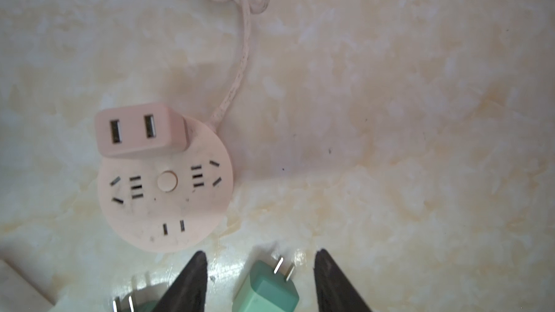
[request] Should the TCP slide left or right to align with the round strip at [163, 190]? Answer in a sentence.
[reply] To center on the round strip at [163, 190], the arm must translate left.
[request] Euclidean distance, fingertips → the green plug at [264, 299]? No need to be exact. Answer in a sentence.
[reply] The separation between the fingertips and the green plug at [264, 299] measures 0.10m.
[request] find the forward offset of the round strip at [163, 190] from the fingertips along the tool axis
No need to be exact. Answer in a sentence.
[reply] Only counting the approach direction, the round strip at [163, 190] is forward of the fingertip plane by 0.06m.
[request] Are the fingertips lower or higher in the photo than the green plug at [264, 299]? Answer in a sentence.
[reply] In the photo, the fingertips appear higher than the green plug at [264, 299].
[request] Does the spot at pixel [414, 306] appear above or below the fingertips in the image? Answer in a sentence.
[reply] The spot at pixel [414, 306] appears below the fingertips in the image.
